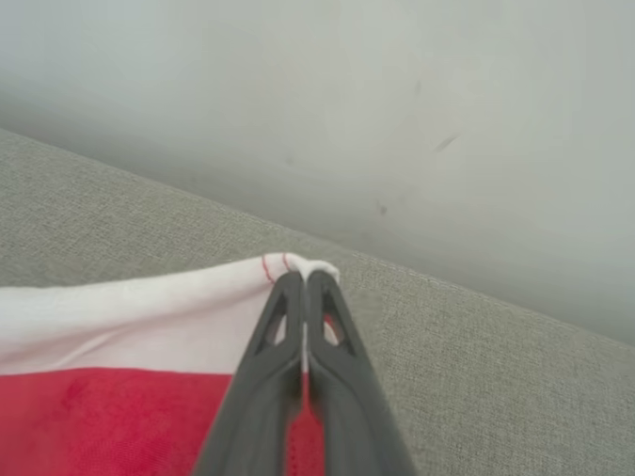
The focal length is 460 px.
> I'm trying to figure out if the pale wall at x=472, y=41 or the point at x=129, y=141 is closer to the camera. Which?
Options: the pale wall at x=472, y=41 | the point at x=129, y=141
the pale wall at x=472, y=41
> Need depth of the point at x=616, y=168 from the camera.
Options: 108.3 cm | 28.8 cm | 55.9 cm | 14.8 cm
28.8 cm
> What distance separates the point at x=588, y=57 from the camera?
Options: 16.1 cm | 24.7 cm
24.7 cm
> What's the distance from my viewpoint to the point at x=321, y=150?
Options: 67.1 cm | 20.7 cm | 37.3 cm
37.3 cm
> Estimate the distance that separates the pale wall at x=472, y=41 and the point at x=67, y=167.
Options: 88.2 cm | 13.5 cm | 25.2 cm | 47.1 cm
25.2 cm
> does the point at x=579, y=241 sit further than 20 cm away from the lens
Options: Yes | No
Yes
